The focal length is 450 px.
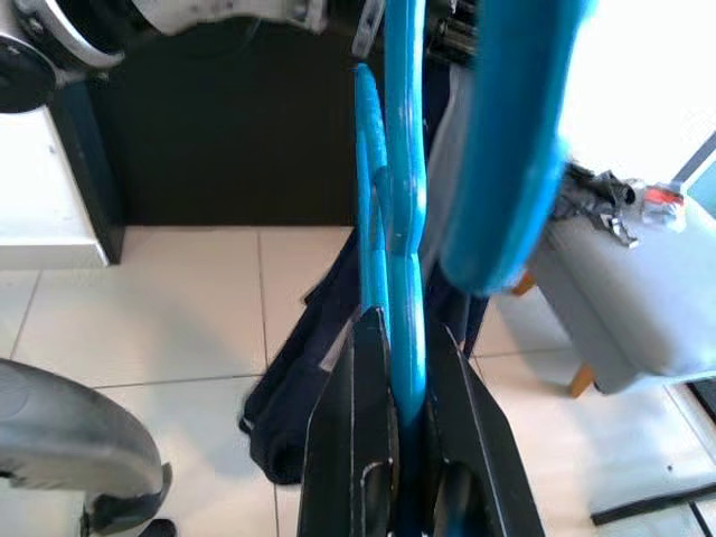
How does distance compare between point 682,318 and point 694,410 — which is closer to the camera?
point 682,318

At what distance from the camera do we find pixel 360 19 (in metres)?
0.25

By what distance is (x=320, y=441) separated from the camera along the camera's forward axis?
0.07 meters

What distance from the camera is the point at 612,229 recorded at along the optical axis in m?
0.92

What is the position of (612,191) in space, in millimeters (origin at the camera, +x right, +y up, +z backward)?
(507, 138, -895)

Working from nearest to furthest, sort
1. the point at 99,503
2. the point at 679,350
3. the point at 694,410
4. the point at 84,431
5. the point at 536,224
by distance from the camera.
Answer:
the point at 536,224 < the point at 84,431 < the point at 99,503 < the point at 679,350 < the point at 694,410

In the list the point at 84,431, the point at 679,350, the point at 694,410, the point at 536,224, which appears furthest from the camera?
the point at 694,410

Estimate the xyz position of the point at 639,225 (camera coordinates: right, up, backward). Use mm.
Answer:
(596, 76, -951)

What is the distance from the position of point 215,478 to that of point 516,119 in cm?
100.0

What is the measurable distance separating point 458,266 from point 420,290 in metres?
0.01

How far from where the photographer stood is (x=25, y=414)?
32.7 centimetres

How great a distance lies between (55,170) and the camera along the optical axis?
973 mm

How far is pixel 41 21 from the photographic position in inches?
9.81

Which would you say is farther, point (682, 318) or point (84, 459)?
point (682, 318)

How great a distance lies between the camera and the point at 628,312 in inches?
34.39

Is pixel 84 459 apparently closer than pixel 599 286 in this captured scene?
Yes

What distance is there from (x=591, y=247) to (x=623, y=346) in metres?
0.20

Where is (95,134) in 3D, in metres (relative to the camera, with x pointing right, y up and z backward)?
(-0.571, 0.278, -0.992)

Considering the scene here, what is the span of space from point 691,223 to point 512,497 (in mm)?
1175

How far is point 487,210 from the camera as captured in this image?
0.202 ft

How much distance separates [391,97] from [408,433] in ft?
0.18

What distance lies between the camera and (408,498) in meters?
0.07
